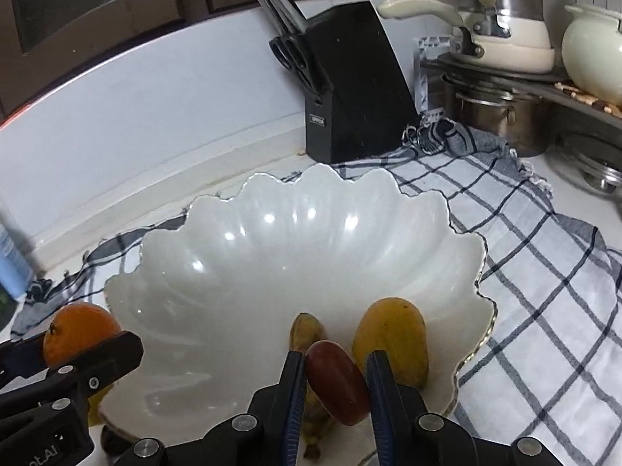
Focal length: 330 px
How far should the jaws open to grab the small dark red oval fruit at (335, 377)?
1.8 cm
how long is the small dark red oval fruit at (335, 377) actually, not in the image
3.3 cm
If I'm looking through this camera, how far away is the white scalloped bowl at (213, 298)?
28.8 cm
